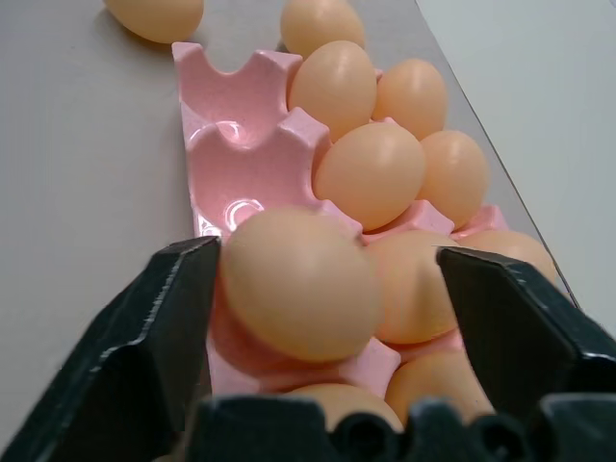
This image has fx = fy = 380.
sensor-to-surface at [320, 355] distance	100 mm
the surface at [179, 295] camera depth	68 mm
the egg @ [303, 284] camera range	97 mm
